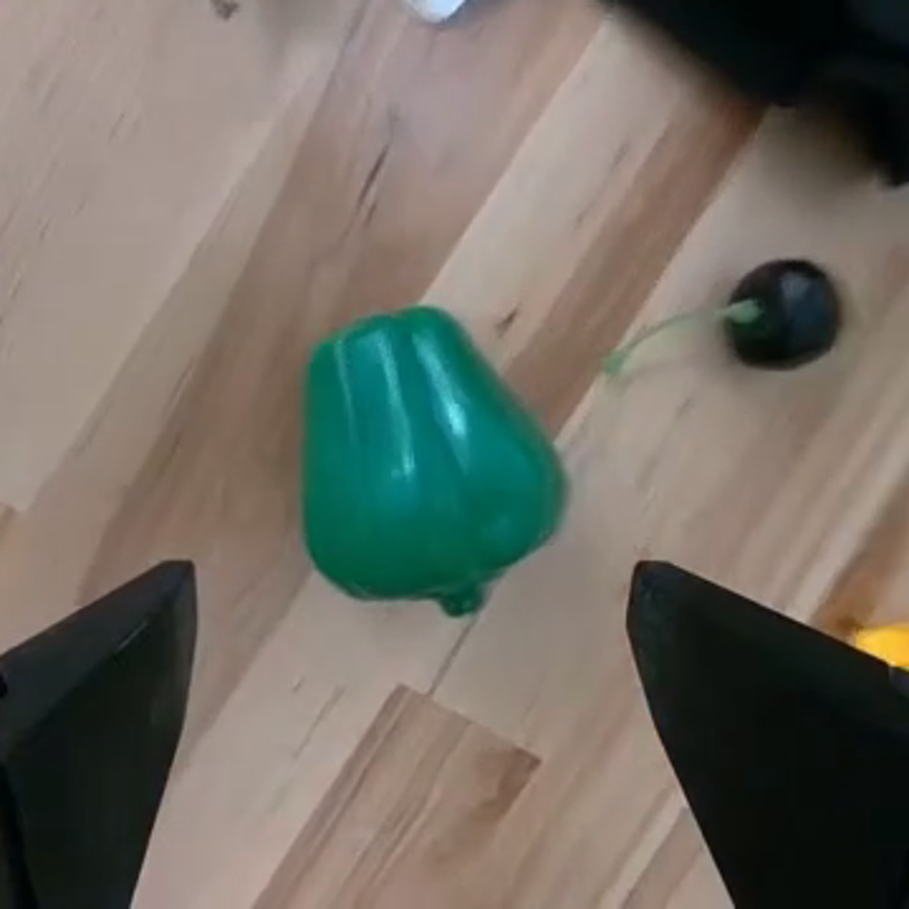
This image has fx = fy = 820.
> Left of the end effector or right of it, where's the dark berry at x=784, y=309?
right
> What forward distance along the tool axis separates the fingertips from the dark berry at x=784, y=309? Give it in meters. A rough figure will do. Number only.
0.08
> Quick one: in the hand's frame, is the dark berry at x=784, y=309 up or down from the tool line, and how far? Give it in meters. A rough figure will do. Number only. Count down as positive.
-0.03
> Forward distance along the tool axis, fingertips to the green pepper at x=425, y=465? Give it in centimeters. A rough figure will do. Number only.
3
